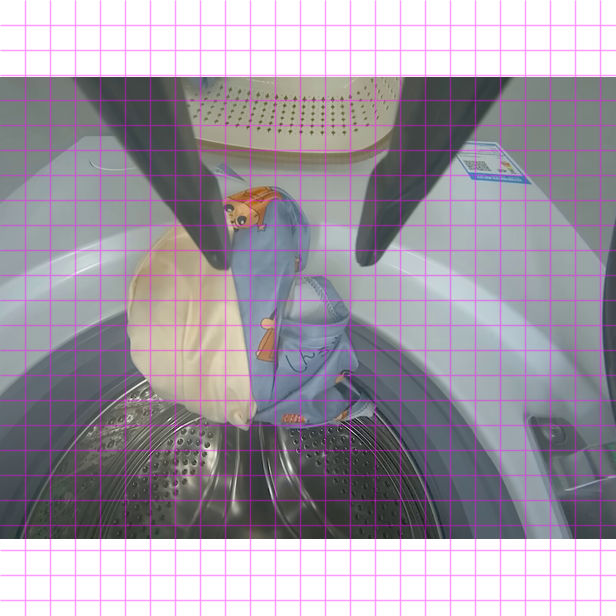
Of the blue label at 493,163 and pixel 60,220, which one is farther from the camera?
Looking at pixel 60,220 and the blue label at 493,163, the one further back is the blue label at 493,163.
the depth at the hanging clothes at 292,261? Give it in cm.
The photo places the hanging clothes at 292,261 at a depth of 23.3 cm.
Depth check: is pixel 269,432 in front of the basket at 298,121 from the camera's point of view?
No
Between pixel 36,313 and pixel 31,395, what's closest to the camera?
Of the two, pixel 36,313 and pixel 31,395, the one nearest the camera is pixel 31,395.
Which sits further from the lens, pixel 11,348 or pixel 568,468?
When pixel 568,468 and pixel 11,348 are compared by camera distance, the farther is pixel 11,348.
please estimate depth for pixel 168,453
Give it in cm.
The camera is separated from pixel 168,453 by 45.1 cm.
